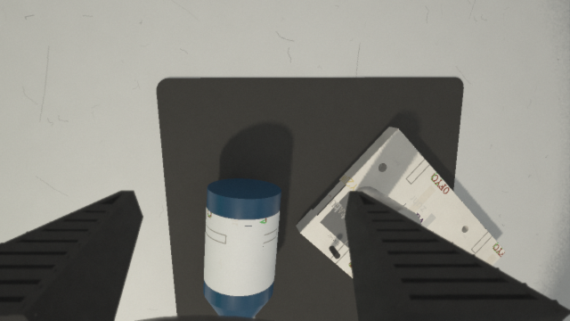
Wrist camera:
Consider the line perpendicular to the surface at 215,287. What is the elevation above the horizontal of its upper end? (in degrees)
45
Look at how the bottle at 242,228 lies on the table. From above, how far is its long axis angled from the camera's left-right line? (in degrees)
85
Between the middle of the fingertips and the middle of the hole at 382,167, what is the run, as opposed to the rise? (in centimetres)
13.6
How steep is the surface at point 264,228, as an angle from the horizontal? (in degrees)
28
